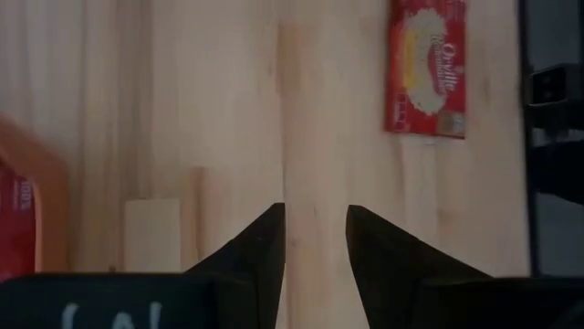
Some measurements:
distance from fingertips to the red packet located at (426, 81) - 275mm
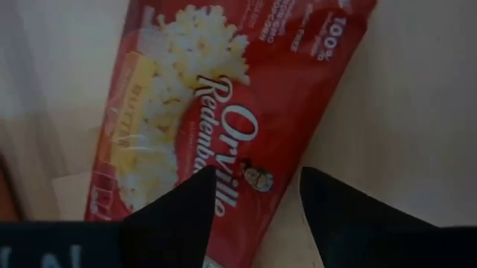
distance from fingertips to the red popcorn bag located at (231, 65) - 51mm
